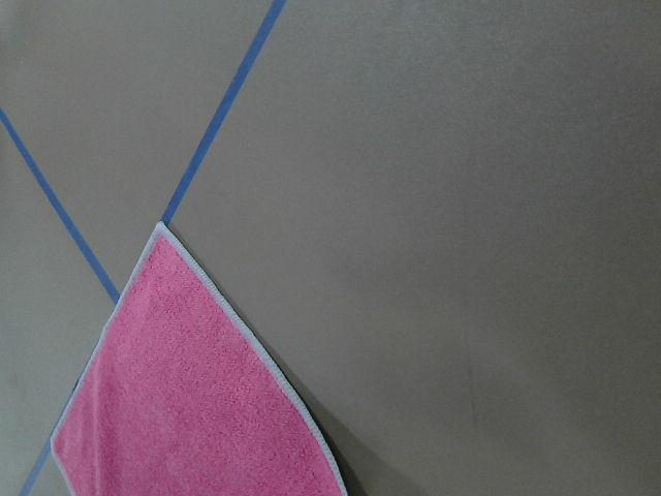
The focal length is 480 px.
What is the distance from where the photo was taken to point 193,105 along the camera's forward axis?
0.342 meters

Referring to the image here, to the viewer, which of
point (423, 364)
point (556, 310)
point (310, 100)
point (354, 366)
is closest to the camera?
point (556, 310)

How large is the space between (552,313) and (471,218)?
54mm

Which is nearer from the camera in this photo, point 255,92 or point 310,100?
point 310,100

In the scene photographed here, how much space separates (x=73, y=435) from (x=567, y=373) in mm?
395

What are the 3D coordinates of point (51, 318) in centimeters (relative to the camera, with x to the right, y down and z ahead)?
(-26.1, 6.8, 44.3)

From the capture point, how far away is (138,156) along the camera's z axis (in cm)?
37.8

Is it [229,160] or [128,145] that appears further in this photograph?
[128,145]

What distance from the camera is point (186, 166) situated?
343mm

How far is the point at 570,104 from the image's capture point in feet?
0.661

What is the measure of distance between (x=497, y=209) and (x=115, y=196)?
31.1 cm

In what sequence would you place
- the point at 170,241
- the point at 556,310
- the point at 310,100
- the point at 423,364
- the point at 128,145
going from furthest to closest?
the point at 128,145 → the point at 170,241 → the point at 310,100 → the point at 423,364 → the point at 556,310

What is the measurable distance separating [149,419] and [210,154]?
19.6 centimetres

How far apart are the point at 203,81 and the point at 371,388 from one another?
0.239 m

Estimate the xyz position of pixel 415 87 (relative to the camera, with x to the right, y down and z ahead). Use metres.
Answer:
(0.043, -0.081, 0.243)

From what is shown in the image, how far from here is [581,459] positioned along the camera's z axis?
19.2 cm

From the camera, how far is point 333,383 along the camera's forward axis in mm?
262

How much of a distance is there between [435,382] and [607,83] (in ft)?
0.494

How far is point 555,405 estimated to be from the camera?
199mm

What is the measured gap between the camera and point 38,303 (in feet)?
1.506

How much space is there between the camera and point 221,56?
1.079 feet

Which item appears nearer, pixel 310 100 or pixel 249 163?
pixel 310 100

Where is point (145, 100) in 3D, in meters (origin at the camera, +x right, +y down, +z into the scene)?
(-0.147, -0.115, 0.377)
